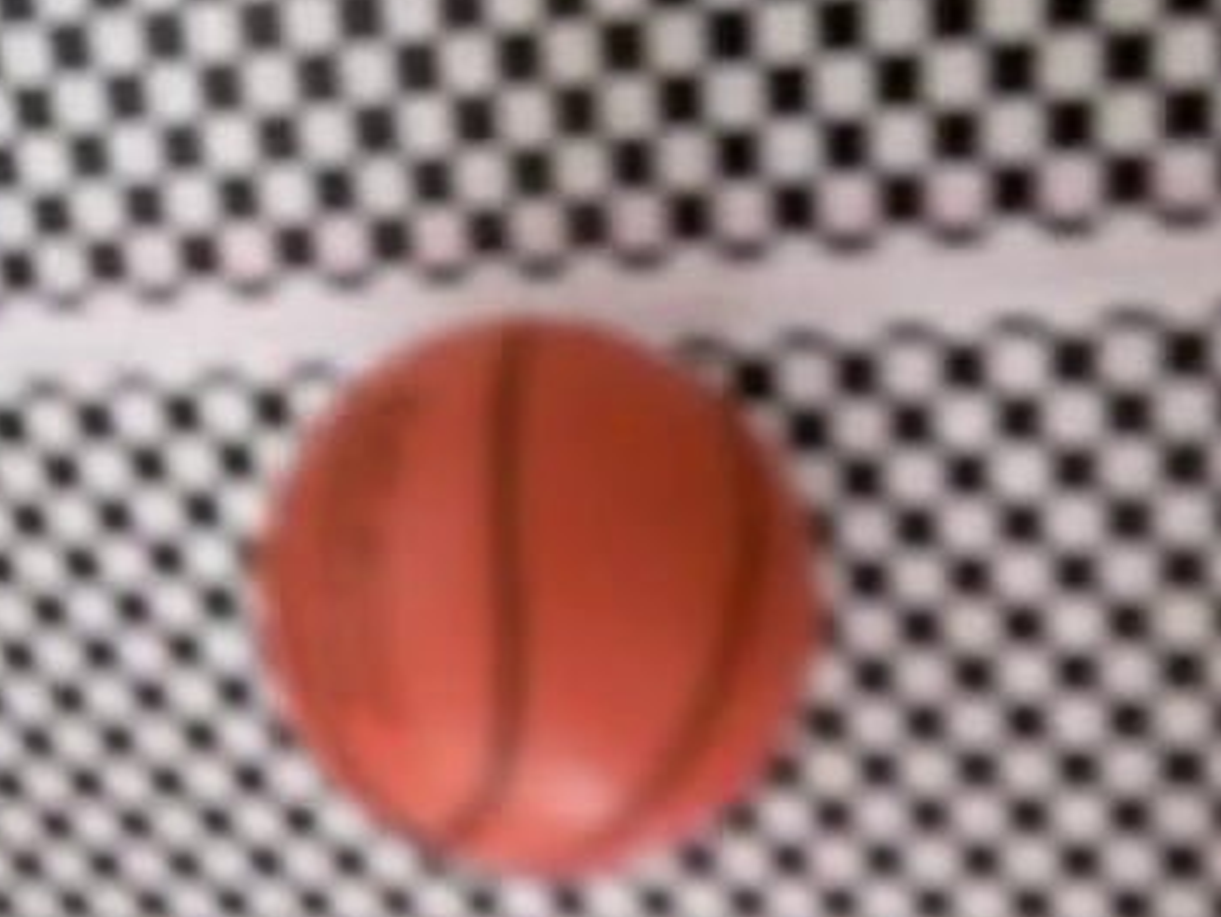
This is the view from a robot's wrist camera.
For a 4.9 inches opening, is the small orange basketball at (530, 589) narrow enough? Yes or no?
yes

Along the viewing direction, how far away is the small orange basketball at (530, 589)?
Close to 4.2 inches.

